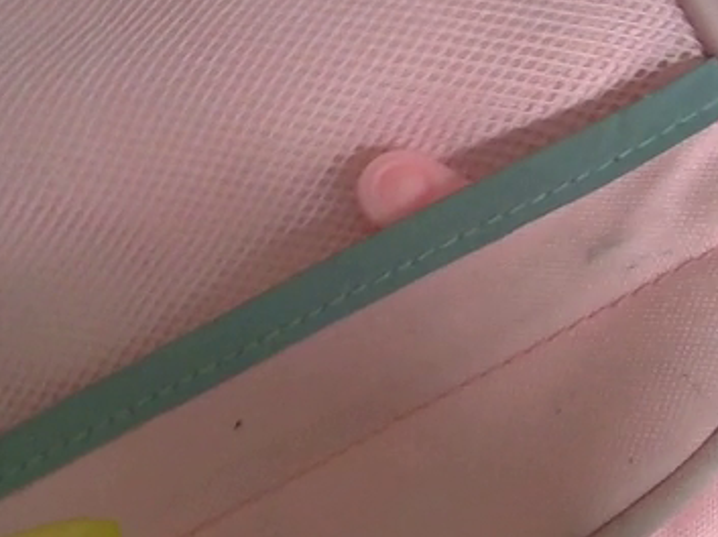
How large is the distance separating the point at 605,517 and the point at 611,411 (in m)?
0.016

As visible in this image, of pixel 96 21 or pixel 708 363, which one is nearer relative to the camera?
pixel 708 363

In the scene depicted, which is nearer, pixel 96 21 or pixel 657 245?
pixel 657 245

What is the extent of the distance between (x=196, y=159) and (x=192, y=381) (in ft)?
0.119

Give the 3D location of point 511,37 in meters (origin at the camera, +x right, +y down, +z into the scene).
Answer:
(0.025, -0.038, 0.130)

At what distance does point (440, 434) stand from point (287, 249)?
0.038m

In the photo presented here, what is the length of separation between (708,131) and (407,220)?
0.049m

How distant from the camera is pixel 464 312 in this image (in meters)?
0.121

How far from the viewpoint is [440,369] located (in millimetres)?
122

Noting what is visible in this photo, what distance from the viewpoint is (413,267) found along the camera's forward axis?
123mm

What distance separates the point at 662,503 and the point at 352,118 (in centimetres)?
7.8

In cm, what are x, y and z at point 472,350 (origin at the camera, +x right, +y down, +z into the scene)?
(1.7, 1.3, 12.1)

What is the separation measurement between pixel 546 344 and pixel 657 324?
0.68 inches

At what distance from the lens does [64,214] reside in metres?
0.137

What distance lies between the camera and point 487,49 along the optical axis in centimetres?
13.0

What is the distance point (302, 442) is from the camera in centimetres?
12.3

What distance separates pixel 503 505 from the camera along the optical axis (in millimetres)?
119

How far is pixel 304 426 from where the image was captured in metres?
0.124

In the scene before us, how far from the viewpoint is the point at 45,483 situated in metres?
0.127

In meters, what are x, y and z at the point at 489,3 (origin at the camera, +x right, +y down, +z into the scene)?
(0.022, -0.044, 0.131)
